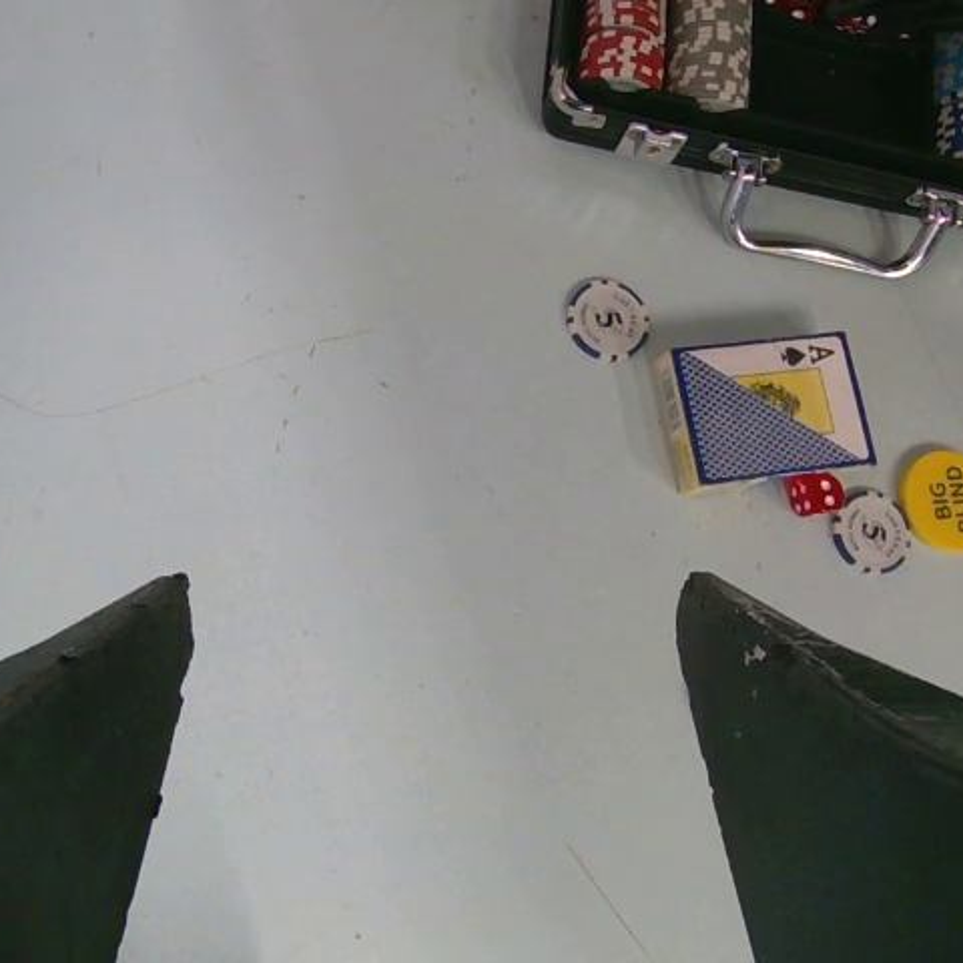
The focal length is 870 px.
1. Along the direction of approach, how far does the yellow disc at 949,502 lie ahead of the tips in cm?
17.9
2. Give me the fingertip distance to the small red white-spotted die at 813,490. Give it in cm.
31.2
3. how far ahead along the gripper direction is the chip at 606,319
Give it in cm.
24.0
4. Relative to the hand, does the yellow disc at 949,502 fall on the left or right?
right
